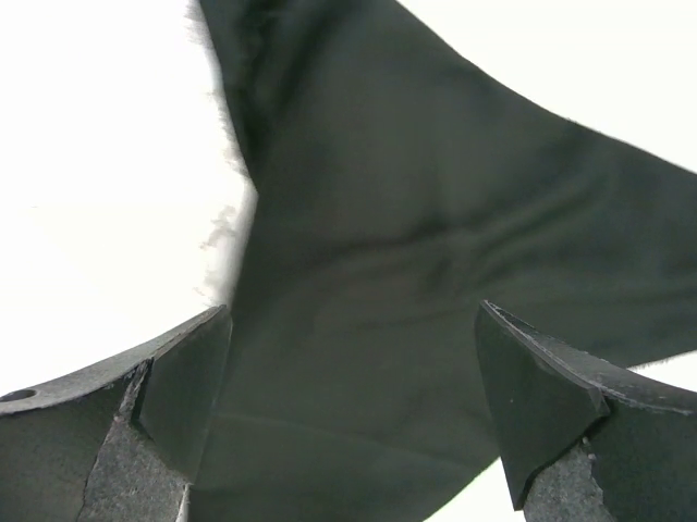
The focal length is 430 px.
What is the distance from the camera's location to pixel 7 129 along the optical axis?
0.658 ft

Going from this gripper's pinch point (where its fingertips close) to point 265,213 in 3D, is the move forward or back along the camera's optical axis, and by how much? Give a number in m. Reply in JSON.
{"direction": "forward", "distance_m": 0.093}

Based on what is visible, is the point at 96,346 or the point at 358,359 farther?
the point at 358,359

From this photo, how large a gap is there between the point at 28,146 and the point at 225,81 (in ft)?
0.332

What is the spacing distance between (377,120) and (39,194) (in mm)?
180

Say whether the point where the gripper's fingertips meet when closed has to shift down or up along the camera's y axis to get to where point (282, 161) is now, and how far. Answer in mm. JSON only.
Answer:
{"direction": "up", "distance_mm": 76}

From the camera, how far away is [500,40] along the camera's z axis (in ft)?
0.948

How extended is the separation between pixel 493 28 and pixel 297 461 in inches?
12.20

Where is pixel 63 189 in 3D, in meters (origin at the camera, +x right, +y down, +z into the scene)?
(-0.145, -0.036, 0.210)

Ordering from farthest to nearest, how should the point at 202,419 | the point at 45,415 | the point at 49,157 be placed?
the point at 49,157
the point at 202,419
the point at 45,415

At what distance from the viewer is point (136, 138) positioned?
219 mm

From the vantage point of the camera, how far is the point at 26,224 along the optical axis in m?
0.206

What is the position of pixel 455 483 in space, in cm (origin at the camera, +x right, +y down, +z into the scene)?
(7.1, 15.4, 29.6)

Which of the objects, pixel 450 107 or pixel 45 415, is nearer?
pixel 45 415

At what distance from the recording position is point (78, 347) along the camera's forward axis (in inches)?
8.54

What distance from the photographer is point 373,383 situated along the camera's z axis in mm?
266

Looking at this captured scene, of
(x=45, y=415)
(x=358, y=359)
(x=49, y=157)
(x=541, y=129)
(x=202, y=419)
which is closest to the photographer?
(x=45, y=415)

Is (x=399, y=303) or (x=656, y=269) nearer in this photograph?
(x=399, y=303)

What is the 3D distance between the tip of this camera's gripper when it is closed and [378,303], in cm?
11.5

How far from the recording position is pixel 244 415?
24.4cm

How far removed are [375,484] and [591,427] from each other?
0.233 metres

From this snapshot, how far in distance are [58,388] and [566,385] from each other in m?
0.097

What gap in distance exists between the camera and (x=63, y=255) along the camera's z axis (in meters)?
0.212

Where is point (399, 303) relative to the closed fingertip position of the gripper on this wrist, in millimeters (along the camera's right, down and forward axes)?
(29, 7, 117)

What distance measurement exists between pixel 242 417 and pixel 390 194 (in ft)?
0.512

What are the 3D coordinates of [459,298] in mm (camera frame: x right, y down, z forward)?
(67, 23, 275)

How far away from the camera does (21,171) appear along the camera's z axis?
0.204 meters
